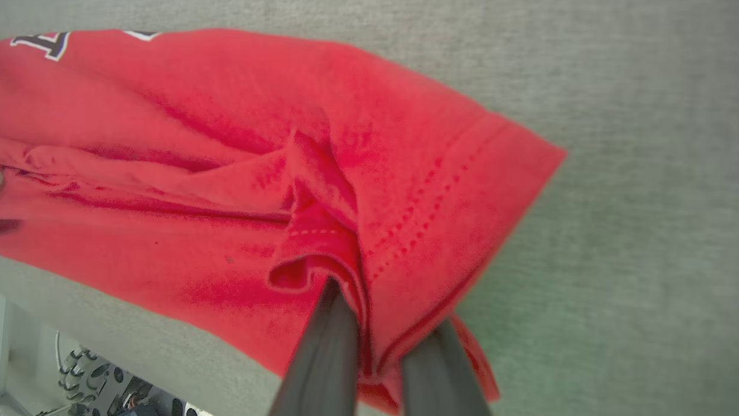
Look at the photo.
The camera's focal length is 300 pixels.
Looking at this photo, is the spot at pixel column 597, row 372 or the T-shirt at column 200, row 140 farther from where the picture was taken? T-shirt at column 200, row 140
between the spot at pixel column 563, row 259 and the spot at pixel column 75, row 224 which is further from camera spot at pixel column 75, row 224
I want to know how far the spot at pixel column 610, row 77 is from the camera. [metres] 0.087
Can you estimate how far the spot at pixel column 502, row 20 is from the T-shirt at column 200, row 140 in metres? 0.124
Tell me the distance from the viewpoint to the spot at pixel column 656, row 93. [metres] 0.084
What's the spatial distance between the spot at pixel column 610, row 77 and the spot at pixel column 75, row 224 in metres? 0.250
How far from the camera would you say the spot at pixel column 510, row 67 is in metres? 0.095
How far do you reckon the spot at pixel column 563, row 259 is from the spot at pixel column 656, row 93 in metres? 0.058
